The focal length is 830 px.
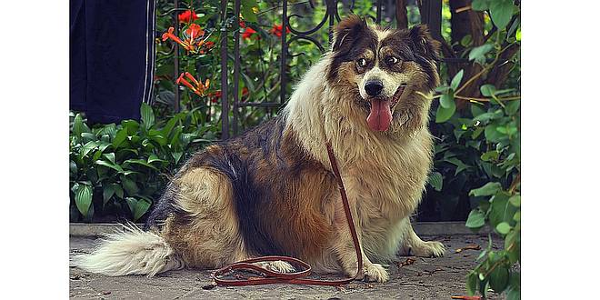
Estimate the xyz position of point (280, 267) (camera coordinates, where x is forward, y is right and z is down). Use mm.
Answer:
(3852, -91, 549)

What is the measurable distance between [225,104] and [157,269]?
1322 mm

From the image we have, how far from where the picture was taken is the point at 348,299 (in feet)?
11.4

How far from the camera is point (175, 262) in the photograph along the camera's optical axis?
155 inches

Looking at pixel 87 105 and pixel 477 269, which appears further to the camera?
pixel 87 105

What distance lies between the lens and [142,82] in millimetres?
4676

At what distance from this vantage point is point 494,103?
2410 mm

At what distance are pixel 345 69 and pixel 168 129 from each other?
166cm

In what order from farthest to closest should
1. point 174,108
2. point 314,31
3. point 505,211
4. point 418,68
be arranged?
point 174,108 > point 314,31 > point 418,68 > point 505,211

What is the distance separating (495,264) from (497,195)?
19cm

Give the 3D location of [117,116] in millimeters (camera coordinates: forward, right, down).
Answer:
(4688, -1034, -188)

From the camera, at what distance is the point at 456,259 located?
4.25m

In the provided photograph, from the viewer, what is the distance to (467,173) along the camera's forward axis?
4.88m

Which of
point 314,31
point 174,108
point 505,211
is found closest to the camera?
point 505,211

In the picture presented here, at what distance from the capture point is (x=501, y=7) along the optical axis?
2.27 meters

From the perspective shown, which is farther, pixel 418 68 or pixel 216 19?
pixel 216 19

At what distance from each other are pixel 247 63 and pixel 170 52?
0.94 m

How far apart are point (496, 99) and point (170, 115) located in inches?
149

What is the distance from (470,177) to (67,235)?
9.70 ft

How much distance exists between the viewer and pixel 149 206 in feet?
15.6

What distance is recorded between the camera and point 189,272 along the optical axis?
391 cm

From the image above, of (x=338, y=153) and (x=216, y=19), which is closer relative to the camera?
(x=338, y=153)

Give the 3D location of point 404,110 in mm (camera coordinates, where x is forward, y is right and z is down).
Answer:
(3809, 480, -182)
